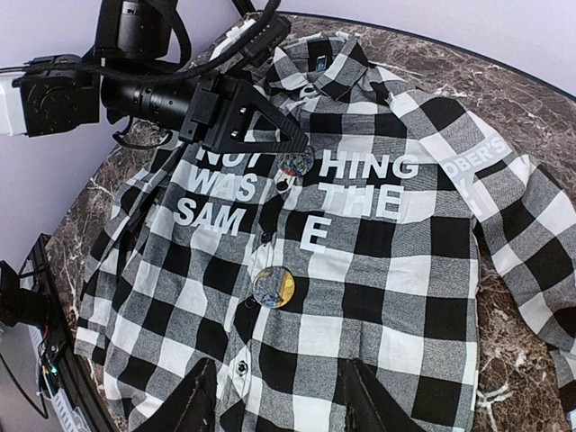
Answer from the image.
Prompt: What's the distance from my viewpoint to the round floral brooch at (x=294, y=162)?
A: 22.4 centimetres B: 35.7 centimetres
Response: B

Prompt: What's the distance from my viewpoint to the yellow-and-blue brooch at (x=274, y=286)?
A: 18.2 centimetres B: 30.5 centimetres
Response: B

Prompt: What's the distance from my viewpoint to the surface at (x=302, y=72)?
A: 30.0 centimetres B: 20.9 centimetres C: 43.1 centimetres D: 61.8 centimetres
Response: C

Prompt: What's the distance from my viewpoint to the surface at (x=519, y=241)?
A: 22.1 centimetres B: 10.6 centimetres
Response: A

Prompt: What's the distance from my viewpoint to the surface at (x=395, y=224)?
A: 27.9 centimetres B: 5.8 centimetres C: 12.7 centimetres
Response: A

